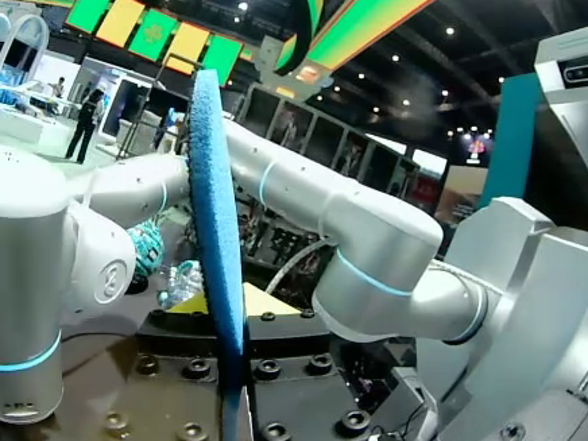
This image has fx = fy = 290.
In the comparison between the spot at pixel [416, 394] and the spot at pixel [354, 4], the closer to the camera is the spot at pixel [416, 394].
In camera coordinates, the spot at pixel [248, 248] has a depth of 8.5 feet.
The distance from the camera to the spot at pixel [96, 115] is 12.4 feet.
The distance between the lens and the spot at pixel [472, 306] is 1.2 feet.
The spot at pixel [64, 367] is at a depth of 1.2 feet.
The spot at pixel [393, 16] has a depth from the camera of 13.0 feet.
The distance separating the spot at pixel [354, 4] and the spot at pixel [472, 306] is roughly 17.9 feet.
